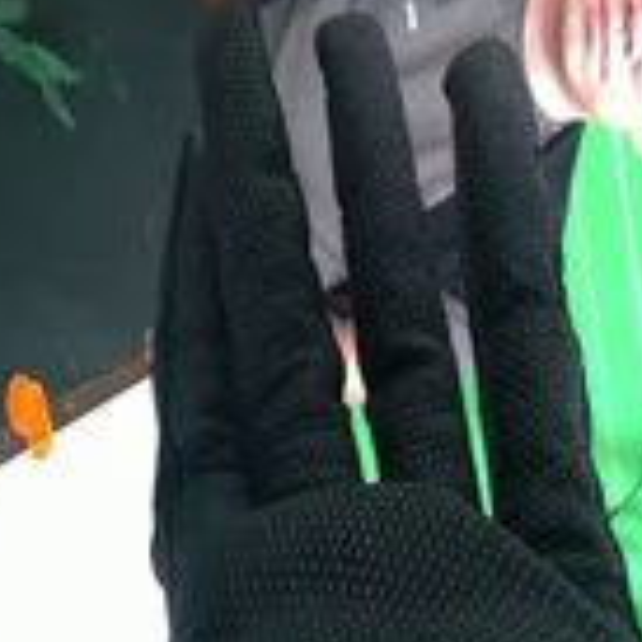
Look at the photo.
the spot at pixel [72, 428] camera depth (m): 0.246
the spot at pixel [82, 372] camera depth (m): 0.257
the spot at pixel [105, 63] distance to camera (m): 0.299
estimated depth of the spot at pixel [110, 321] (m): 0.280
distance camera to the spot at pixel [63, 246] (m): 0.254
